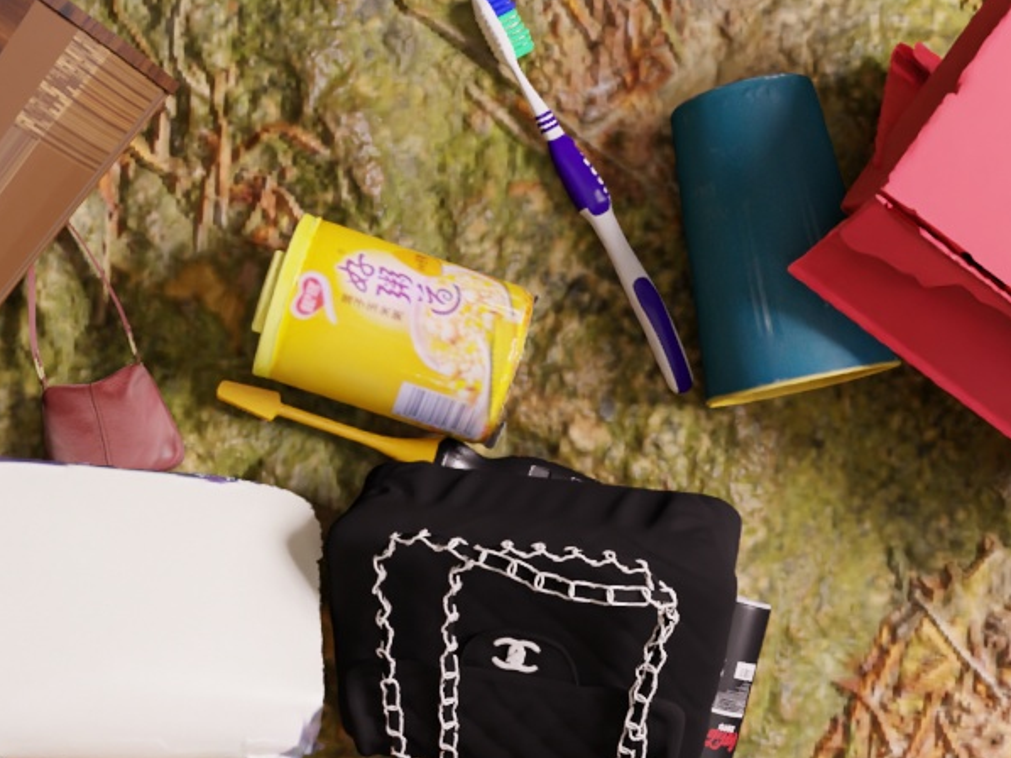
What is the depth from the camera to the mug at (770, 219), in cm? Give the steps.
Edges: (723, 84), (805, 391)
True size parallel to the image plane ≈ 12.8 cm
Size in the image = √((805 − 723)² + (391 − 84)²) = 318 px
Focal length ≈ 1550 px
Distance = focal length × true size ÷ size in the image = 1550 × 12.8 ÷ 318 = 62.4 cm
